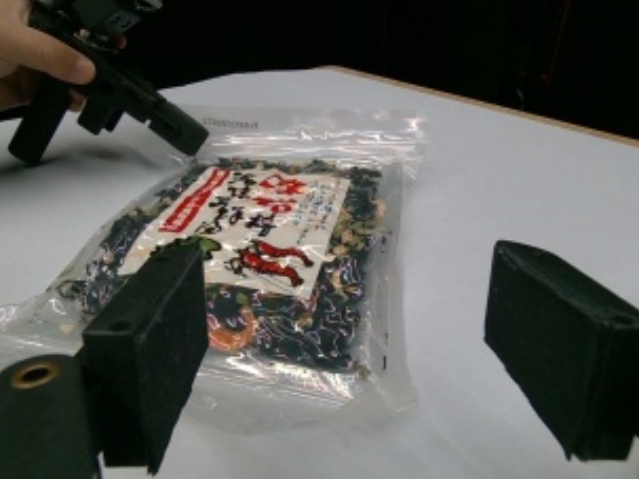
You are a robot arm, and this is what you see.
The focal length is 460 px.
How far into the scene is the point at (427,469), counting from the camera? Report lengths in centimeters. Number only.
15.3
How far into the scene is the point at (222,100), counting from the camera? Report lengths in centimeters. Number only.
50.5
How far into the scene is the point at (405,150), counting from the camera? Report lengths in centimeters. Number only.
37.5
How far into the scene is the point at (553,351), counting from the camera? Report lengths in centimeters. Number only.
8.0
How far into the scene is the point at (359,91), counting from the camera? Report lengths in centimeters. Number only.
52.5
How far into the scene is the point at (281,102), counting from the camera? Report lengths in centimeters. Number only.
49.3
